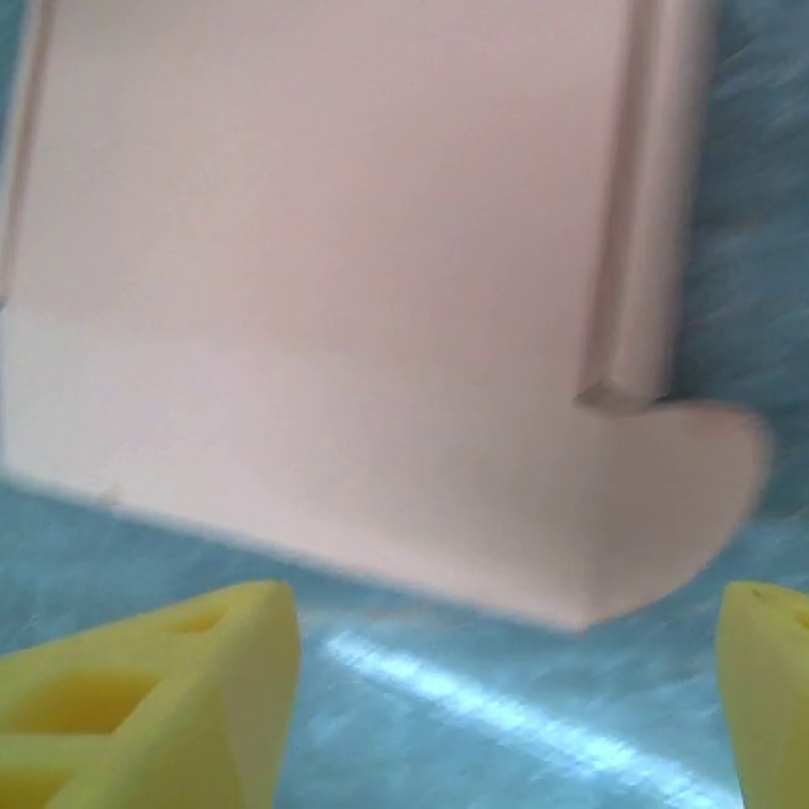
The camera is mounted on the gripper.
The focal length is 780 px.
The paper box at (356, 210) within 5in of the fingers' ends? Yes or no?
Yes.
